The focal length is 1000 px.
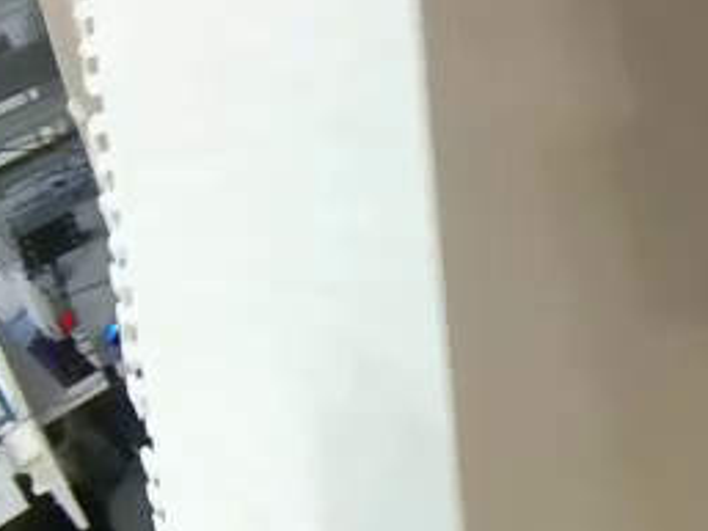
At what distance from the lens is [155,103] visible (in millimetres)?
194

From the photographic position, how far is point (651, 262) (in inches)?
12.75

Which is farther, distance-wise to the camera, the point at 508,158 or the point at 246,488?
the point at 508,158

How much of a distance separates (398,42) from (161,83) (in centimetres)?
7.5

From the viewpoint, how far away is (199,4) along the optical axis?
0.177 meters

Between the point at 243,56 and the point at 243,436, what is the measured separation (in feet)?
0.229

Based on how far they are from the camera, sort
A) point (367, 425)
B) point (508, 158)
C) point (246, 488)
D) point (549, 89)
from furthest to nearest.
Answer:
point (508, 158) → point (549, 89) → point (246, 488) → point (367, 425)

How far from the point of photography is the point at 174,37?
0.185 meters

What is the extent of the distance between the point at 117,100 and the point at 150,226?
28 mm

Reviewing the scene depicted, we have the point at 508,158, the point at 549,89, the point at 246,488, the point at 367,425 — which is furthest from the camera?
the point at 508,158

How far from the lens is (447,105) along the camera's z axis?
37.6cm

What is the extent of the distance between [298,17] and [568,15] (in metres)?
0.175

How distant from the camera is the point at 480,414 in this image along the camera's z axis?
463 millimetres

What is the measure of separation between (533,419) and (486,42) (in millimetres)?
173

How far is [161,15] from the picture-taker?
188 mm

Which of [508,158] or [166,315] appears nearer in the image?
[166,315]

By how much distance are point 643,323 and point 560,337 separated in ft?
0.162

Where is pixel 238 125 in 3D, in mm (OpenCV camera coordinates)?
(-20, -24, 171)

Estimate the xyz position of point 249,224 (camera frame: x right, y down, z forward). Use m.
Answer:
(-0.018, -0.007, 0.173)

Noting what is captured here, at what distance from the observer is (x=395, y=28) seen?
0.130 m

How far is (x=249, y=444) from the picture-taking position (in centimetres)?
18.4

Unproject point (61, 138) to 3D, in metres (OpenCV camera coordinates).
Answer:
(-0.705, -0.306, 2.329)
